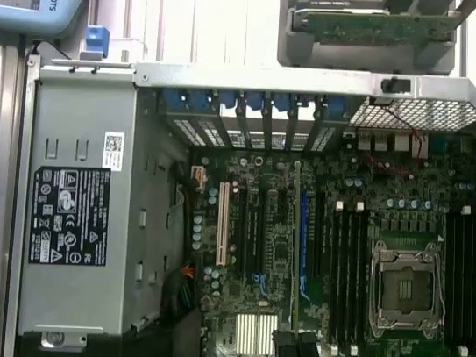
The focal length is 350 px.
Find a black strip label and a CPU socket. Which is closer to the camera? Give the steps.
Black strip label: pixel (71, 196), depth ≈ 22.4 cm
CPU socket: pixel (406, 289), depth ≈ 36.9 cm
Compare the depths: 22.4 < 36.9
Closer to the camera: black strip label
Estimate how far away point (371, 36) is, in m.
0.360
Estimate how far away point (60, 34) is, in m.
0.379
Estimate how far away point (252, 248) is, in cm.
37.0
